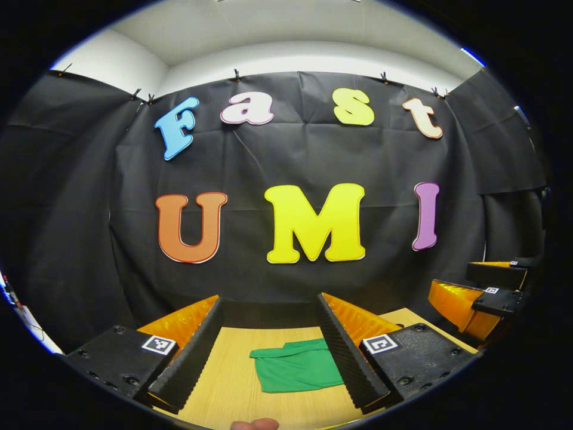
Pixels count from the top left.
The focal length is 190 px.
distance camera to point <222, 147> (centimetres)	67.8
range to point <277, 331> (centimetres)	61.2
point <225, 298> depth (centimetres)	59.9
